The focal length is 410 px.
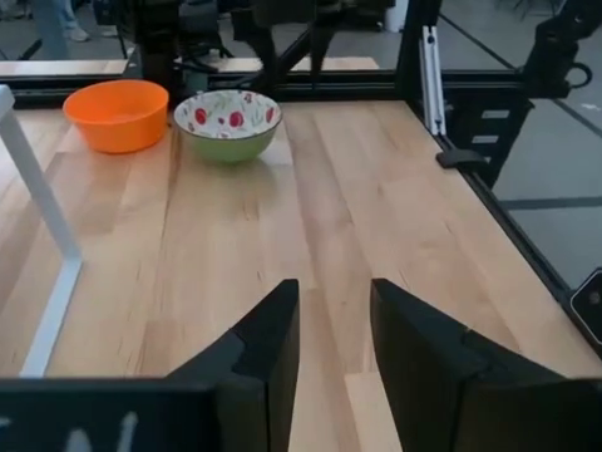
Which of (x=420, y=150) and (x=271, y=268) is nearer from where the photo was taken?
(x=271, y=268)

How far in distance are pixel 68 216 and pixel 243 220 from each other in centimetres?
17.2

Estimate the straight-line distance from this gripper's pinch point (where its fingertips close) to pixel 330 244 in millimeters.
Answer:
277

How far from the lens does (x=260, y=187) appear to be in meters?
0.449

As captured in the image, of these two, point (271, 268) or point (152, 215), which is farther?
point (152, 215)

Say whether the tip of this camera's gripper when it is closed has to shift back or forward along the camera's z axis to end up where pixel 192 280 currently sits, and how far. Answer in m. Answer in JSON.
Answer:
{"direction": "forward", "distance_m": 0.234}

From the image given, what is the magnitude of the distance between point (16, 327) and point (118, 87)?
0.340 metres

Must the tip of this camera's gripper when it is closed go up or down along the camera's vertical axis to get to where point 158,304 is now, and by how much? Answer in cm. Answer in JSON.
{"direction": "down", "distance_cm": 4.3}

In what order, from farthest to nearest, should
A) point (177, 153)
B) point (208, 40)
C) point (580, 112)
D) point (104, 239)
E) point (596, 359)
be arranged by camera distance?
point (580, 112) > point (208, 40) > point (177, 153) > point (104, 239) > point (596, 359)

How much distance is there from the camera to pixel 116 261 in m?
0.356

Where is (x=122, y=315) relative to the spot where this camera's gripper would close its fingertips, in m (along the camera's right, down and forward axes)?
(-0.149, 0.050, 0.204)

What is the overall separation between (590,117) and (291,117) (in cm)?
281.3

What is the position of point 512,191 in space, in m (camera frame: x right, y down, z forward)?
(1.009, -0.164, 1.932)

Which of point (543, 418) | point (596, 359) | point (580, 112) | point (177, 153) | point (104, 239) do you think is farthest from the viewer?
point (580, 112)

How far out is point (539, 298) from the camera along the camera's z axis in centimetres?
34.7

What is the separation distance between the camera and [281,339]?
0.072 m

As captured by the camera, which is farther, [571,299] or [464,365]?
[571,299]

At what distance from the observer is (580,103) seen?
2748 millimetres

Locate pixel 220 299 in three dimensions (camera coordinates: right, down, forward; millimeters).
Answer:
(-66, 60, 330)

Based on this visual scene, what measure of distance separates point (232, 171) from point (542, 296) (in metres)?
0.336

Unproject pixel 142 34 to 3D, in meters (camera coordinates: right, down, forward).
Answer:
(-0.208, -0.250, 0.530)

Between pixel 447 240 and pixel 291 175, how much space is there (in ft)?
0.605

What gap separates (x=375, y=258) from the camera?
375 millimetres

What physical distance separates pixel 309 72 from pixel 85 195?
0.393 meters

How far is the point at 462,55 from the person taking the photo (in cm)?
314.8

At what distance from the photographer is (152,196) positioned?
16.85 inches

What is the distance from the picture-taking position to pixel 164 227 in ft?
1.284
